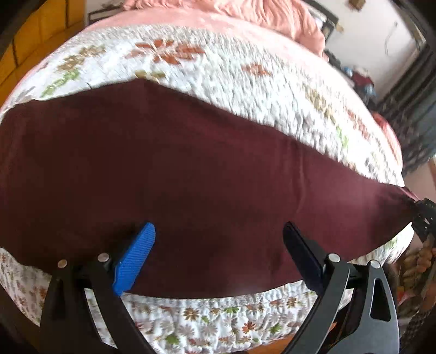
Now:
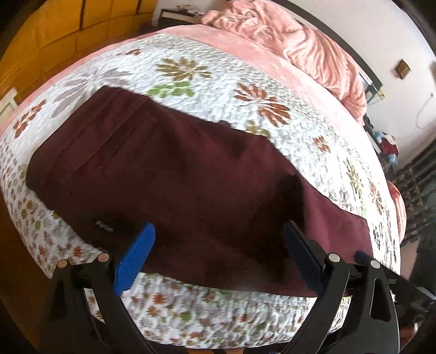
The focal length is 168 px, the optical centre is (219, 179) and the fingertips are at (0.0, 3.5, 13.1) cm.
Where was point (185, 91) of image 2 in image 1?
[71, 77]
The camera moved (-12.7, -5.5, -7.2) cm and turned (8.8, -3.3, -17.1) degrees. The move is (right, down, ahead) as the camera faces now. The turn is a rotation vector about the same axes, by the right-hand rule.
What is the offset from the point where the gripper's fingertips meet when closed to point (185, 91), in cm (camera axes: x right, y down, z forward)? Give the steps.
Match in image 1: (71, 77)
Lens distortion: too large to triangulate
Depth ~ 28.2 cm
Right of the camera ~ -6.3 cm
Down from the camera ~ -16.6 cm
From the fingertips = (right, down, depth) - fingertips = (-6.3, -16.6, 28.2) - (0.0, 3.5, 13.1) = (-6.3, -20.1, 15.1) cm
Would closing now pinch that exact spot? no
